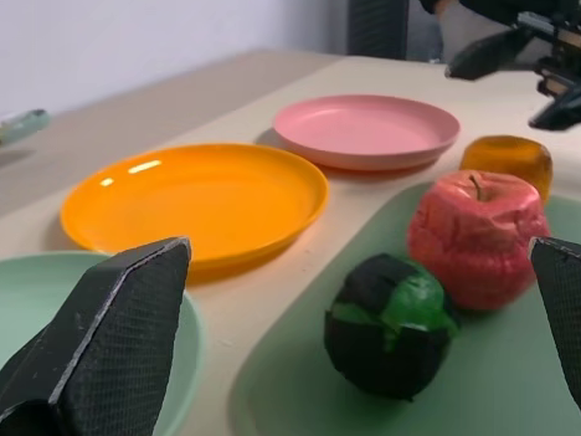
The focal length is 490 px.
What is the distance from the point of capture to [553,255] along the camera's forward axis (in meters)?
0.090

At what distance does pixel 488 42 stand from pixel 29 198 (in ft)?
1.250

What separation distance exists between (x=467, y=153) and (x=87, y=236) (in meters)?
0.275

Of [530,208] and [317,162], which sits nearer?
[530,208]

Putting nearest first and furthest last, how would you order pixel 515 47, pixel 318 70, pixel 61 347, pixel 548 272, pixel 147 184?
1. pixel 61 347
2. pixel 548 272
3. pixel 515 47
4. pixel 147 184
5. pixel 318 70

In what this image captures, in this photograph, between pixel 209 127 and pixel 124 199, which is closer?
pixel 124 199

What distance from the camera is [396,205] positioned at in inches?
15.19

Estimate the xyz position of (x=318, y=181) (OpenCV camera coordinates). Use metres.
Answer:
(0.023, -0.029, 0.391)

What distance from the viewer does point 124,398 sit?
0.234 ft

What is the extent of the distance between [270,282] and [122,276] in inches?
9.10

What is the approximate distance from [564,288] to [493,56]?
0.292m

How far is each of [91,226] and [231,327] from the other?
153 millimetres

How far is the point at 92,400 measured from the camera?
63mm

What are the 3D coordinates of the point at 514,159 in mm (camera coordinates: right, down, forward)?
(152, -40, 322)

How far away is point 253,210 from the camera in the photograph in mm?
380

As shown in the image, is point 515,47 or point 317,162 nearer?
point 515,47

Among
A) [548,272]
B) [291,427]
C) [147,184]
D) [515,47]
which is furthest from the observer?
[147,184]

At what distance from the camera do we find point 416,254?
0.262 m

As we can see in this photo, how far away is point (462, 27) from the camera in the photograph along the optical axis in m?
0.922

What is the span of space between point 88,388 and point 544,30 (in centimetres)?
36.5

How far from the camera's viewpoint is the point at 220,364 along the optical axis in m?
0.243

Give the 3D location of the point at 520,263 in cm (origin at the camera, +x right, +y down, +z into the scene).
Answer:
(11.5, 2.3, 23.9)

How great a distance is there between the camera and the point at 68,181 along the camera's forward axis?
444mm
